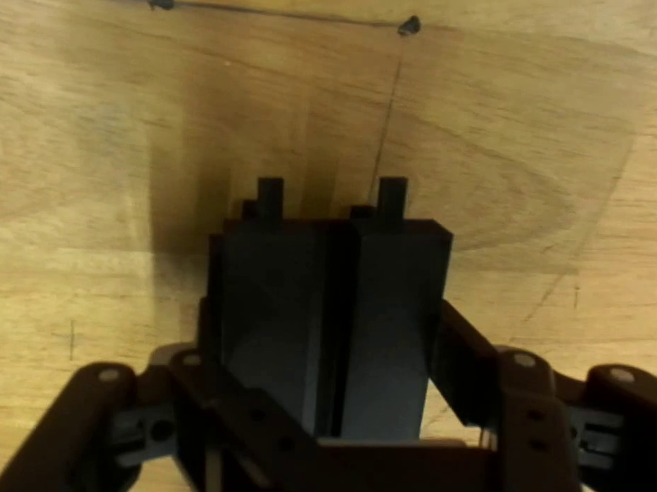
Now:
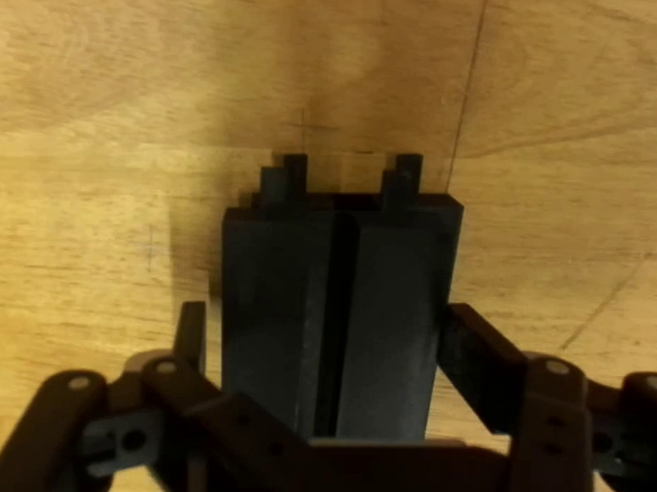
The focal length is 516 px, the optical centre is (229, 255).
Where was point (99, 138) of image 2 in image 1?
[17, 242]
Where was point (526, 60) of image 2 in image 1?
[420, 187]
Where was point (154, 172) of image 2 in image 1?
[74, 273]
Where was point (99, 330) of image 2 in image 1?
[22, 410]
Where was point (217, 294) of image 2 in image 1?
hidden
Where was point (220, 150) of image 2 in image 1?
[141, 254]
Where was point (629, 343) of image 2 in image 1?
hidden
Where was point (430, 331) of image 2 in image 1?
moved
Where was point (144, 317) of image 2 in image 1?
hidden
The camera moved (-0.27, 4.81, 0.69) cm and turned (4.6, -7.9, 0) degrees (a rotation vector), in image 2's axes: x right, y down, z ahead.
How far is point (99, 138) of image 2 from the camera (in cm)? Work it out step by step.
In image 1: (17, 242)
Lens distortion: small
Corrected for the turn = (17, 242) rotated by (-4.6, 7.9, 0) degrees = (96, 283)
Parallax in y = 283 - 138 = 145 px
Pixels from centre = 283 - 255 = 28 px
Depth = (focal length * move down - pixels from centre * move ahead) / parallax = (516 * 4.81 - 28 * 0.69) / 145 = (2481.96 - 19.32) / 145 = 2462.64 / 145 = 17.0 cm
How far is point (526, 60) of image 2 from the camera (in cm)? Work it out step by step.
In image 1: (420, 187)
Lens distortion: small
Corrected for the turn = (420, 187) rotated by (-4.6, 7.9, 0) degrees = (504, 226)
Parallax in y = 226 - 60 = 166 px
Pixels from centre = 226 - 255 = -29 px
Depth = (focal length * move down - pixels from centre * move ahead) / parallax = (516 * 4.81 - (-29) * 0.69) / 166 = (2481.96 - (-20.01)) / 166 = 2501.97 / 166 = 15.1 cm
